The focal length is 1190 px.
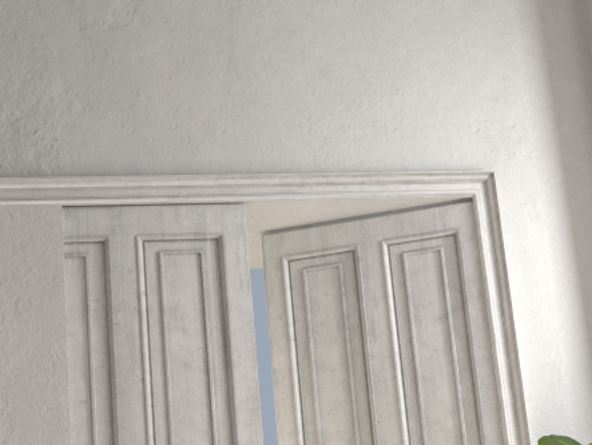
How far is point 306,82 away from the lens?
5.65m

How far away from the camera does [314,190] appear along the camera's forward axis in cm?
546

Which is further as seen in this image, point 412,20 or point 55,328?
point 412,20

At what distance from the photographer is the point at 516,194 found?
18.4ft

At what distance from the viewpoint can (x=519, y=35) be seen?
5903 mm

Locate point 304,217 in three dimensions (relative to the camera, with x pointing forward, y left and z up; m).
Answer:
(5.68, -0.04, 0.02)

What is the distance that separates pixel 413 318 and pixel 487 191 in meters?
0.70

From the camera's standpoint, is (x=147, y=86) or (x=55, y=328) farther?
(x=147, y=86)

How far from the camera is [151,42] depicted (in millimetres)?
5611

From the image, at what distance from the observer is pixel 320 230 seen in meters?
5.73

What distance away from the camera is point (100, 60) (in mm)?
5547

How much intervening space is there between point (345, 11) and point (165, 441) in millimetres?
2233

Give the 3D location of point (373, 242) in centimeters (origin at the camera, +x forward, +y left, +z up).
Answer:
(564, -37, -9)

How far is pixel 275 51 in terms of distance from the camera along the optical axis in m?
5.68

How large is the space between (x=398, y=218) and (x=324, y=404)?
0.95m

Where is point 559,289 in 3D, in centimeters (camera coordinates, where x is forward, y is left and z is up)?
(546, -123, -31)

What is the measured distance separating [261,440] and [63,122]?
1655mm

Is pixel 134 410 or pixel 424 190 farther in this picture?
pixel 424 190

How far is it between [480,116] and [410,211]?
58 centimetres

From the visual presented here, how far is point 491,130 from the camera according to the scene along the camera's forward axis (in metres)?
5.70

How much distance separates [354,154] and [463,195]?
542 millimetres
